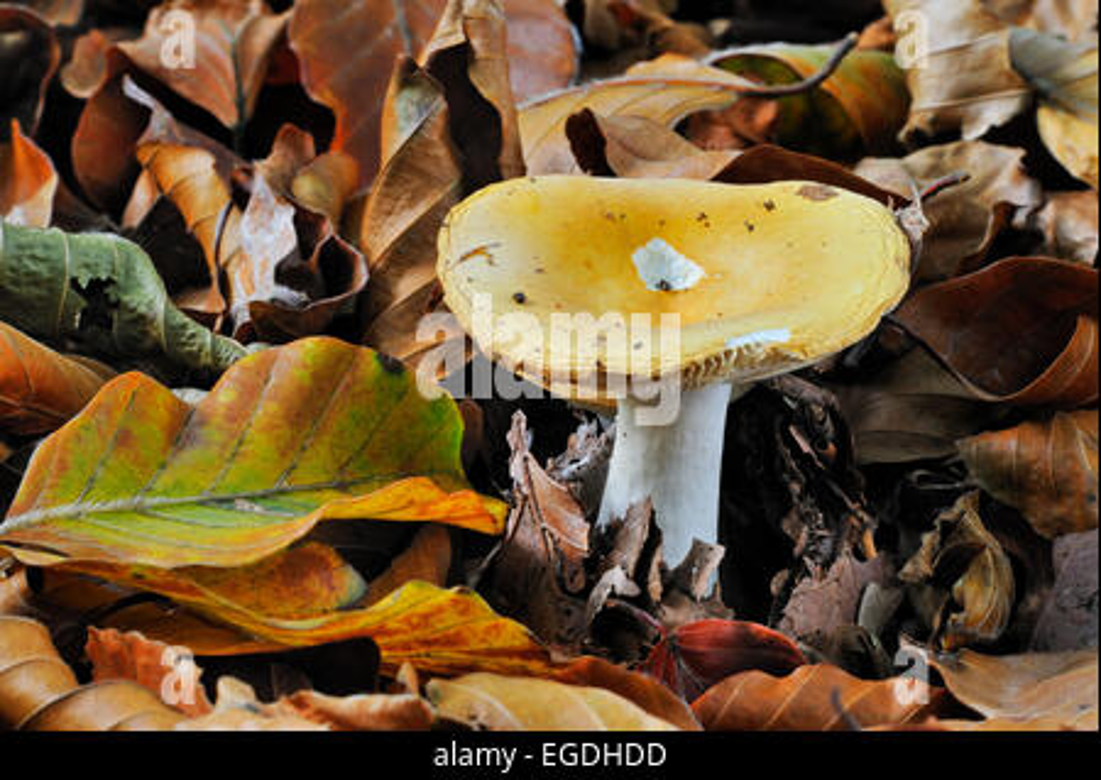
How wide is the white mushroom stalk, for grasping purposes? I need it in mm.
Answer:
20 millimeters
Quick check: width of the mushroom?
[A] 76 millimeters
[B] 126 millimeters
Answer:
A
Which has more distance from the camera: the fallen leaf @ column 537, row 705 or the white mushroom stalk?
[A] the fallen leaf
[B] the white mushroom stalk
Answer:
B
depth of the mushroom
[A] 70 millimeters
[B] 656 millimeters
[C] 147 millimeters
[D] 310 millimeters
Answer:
D
